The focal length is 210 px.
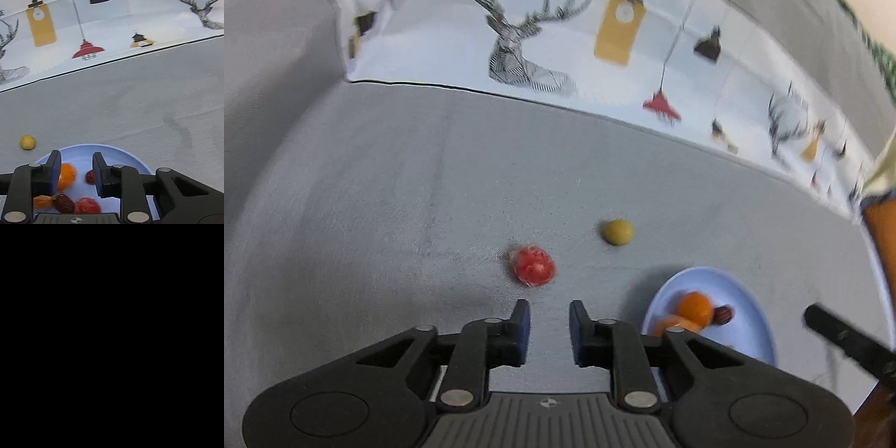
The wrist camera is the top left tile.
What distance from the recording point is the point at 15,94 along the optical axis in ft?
1.428

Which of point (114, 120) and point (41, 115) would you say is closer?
point (114, 120)

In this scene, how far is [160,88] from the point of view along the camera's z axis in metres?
0.390

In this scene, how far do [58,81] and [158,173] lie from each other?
393 millimetres

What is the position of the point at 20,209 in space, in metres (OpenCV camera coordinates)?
(-0.028, 0.032, 0.058)

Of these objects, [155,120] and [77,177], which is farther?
[155,120]

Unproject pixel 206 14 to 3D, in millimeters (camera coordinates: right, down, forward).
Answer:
(301, -289, 544)

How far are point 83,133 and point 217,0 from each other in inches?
22.27

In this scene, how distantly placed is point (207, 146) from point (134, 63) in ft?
0.806

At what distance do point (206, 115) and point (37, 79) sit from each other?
1.211 ft

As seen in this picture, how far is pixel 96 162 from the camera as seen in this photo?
119 millimetres

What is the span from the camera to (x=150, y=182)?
9.3 centimetres

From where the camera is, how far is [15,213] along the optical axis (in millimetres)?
55

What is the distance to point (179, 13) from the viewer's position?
536 mm

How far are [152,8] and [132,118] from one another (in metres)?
0.349

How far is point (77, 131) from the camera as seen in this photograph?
1.139 feet

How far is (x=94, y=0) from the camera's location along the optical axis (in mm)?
491

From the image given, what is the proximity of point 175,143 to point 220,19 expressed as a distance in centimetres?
47.7

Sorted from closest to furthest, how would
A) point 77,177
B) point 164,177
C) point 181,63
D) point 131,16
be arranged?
point 164,177 → point 77,177 → point 181,63 → point 131,16

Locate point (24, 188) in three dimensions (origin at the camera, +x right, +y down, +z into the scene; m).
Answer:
(-0.033, 0.030, 0.071)

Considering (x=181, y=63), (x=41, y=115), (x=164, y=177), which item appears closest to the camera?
(x=164, y=177)

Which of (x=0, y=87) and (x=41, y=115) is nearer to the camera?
(x=41, y=115)

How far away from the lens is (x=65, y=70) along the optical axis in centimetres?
47.0
